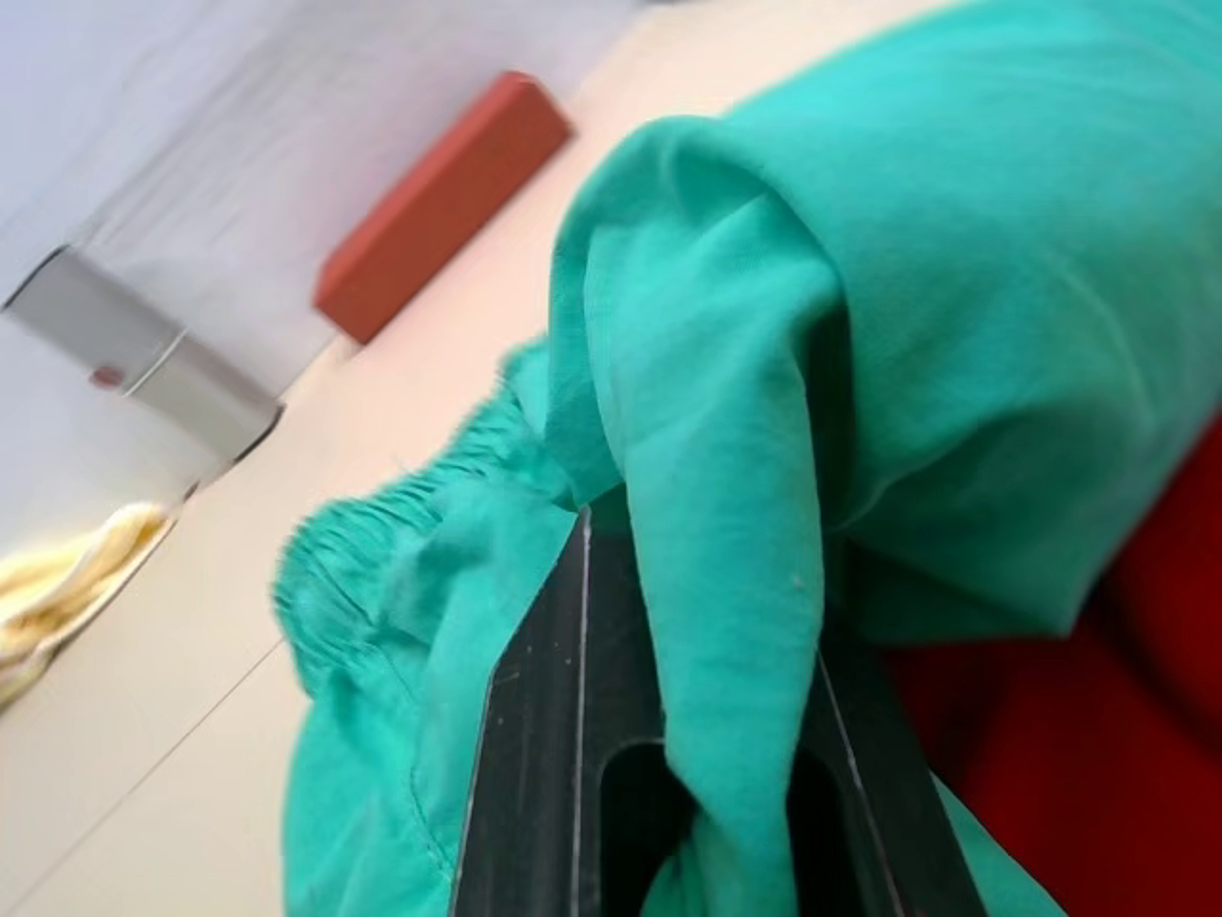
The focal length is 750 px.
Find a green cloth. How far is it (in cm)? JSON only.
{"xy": [884, 344], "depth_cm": 6.2}
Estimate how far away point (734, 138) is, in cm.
6.9
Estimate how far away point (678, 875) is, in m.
0.060
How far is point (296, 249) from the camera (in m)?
0.704
